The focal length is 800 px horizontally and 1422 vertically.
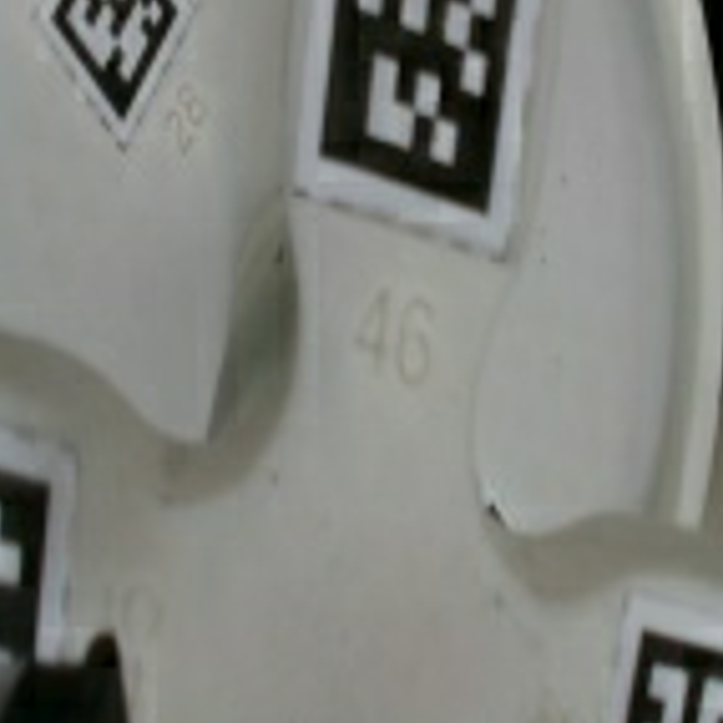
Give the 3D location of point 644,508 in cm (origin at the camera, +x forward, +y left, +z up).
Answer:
(21.7, -7.8, -2.3)

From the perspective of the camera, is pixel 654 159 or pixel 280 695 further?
pixel 654 159

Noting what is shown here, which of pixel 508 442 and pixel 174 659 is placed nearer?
pixel 174 659

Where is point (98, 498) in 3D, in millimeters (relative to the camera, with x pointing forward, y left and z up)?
(91, 29, -8)

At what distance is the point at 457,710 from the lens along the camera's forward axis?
0.330 feet

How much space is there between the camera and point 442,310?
0.09 metres

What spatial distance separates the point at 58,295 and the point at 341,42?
0.13m

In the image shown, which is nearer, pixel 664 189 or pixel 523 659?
pixel 523 659

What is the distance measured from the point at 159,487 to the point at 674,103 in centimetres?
14.9

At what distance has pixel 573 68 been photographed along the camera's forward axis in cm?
19.8

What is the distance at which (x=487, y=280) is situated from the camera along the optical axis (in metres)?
0.09

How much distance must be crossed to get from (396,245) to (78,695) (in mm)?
41

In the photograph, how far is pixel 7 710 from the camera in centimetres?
7.3

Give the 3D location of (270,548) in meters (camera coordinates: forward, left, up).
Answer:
(0.095, 0.011, -0.012)

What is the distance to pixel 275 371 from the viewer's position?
96mm

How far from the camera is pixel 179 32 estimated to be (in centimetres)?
19.0

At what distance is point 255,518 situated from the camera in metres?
0.09

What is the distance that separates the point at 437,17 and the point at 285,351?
28 mm

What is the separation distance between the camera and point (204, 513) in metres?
0.09

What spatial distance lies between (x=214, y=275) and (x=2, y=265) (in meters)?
0.05

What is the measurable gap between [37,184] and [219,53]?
46 millimetres
